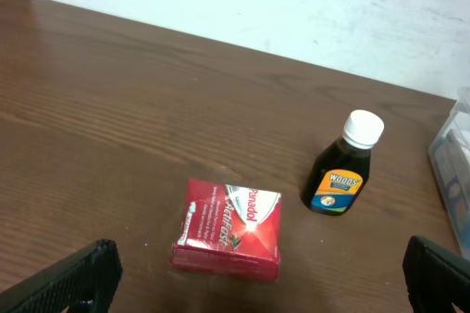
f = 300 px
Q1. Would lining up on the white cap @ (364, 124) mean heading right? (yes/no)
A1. yes

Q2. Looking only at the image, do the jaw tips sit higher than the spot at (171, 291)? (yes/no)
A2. yes

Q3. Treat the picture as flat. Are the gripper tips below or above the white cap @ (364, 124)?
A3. below

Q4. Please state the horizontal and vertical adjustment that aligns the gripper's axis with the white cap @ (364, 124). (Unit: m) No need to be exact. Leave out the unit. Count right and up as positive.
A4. 0.09, -0.02

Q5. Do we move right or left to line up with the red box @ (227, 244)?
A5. left

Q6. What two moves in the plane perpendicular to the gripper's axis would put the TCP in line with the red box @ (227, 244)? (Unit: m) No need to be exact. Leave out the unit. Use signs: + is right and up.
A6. -0.02, -0.10

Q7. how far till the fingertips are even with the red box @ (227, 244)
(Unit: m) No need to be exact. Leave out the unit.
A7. 0.10

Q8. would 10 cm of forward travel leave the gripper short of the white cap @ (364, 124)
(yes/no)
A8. yes

